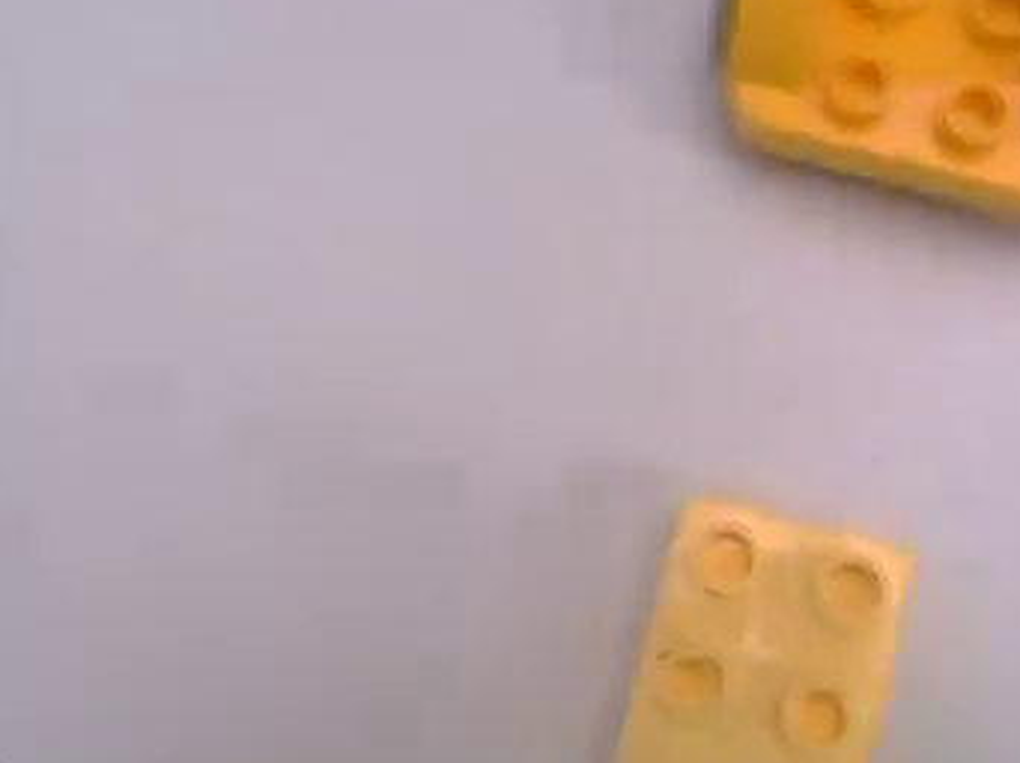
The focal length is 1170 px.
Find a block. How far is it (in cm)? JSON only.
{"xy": [762, 686], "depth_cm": 15.0}
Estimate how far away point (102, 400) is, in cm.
19.2
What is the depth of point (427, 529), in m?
0.180
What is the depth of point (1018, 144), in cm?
15.8
